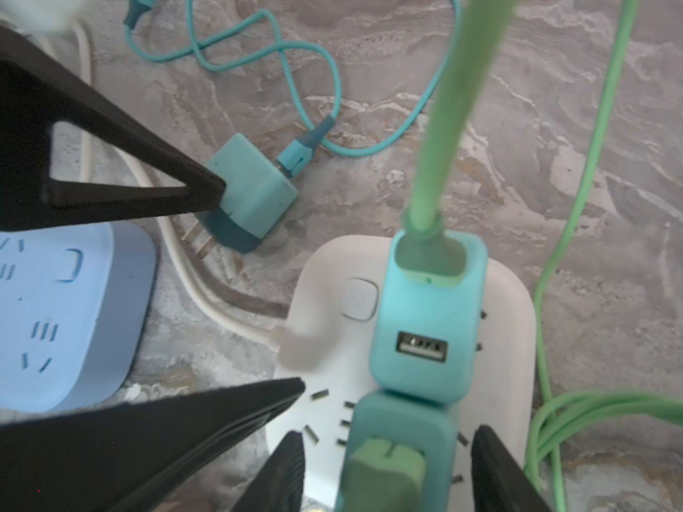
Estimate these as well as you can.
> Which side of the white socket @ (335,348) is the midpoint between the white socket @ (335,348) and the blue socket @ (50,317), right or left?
left
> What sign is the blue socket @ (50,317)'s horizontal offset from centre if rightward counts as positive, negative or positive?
negative
